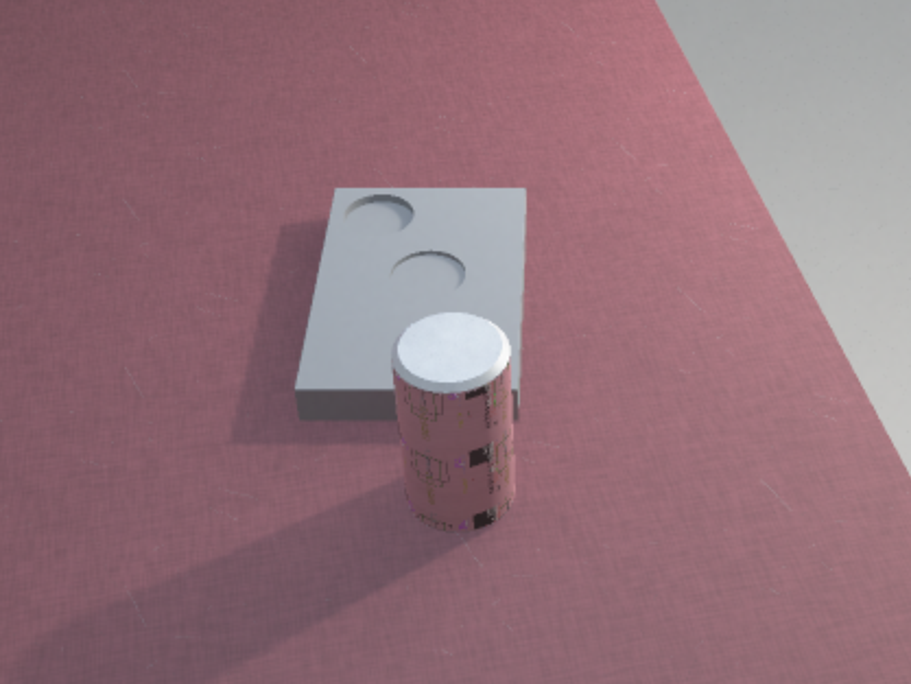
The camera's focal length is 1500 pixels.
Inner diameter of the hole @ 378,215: 5.0 cm
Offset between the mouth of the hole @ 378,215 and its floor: 0.7 cm
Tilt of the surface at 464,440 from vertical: 0 deg
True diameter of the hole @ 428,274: 5.2 cm
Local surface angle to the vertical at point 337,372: 90 deg
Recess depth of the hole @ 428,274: 0.4 cm
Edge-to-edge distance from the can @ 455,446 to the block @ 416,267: 3.1 cm
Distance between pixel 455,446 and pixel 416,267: 23.4 cm
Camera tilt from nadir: 48 deg
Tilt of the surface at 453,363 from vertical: 90 deg
